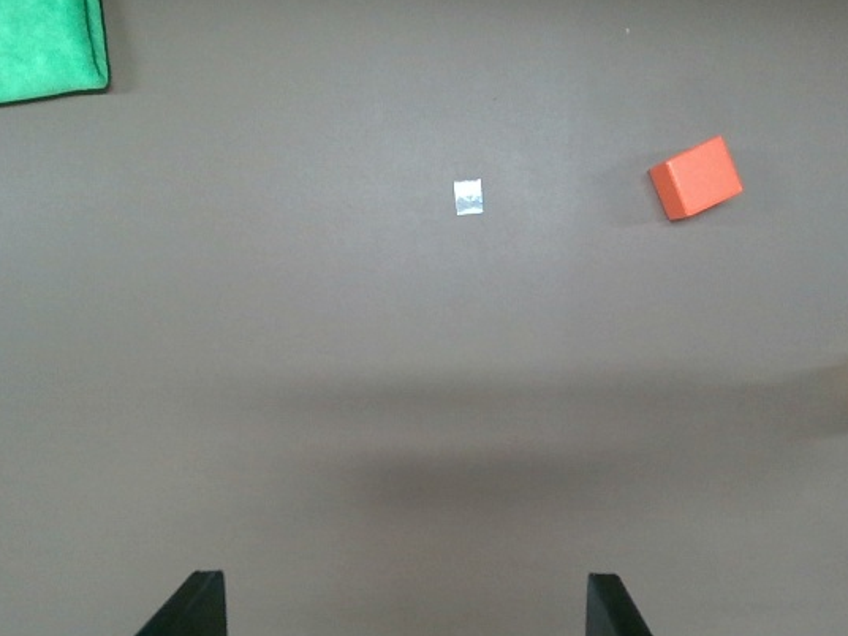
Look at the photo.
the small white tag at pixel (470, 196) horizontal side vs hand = Right.
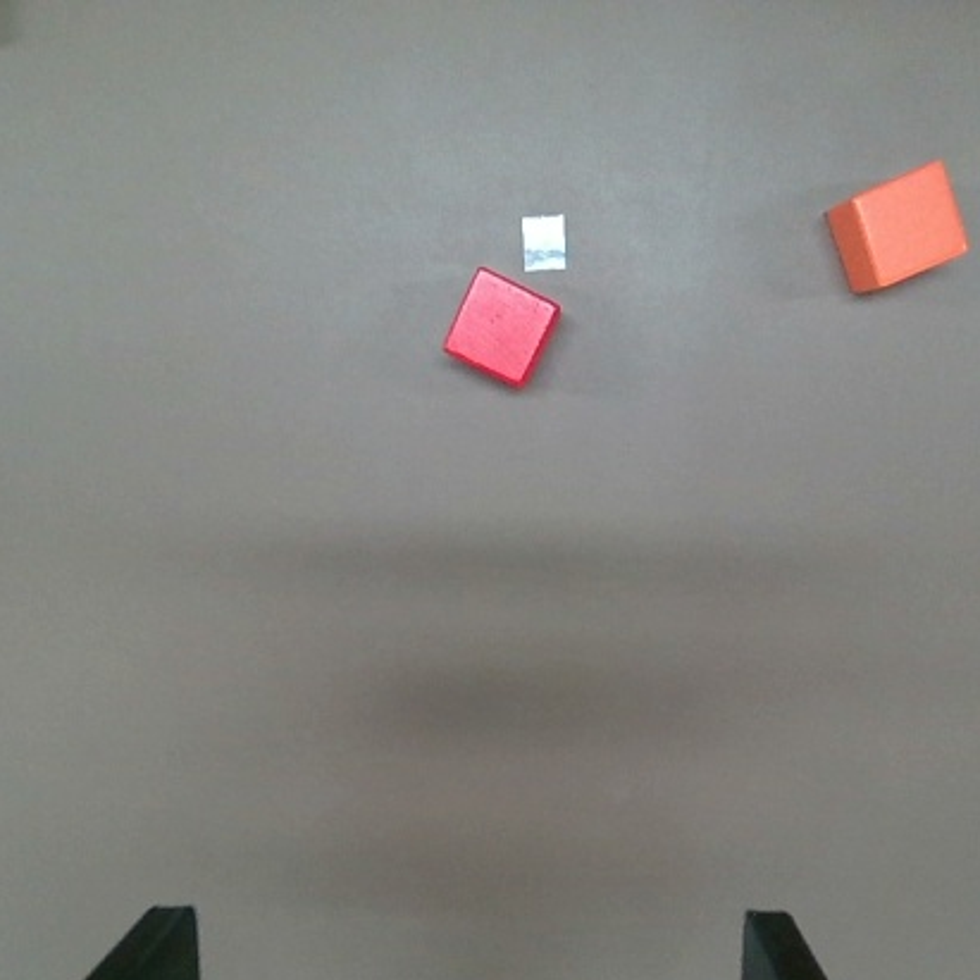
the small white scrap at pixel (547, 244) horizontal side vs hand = Right.
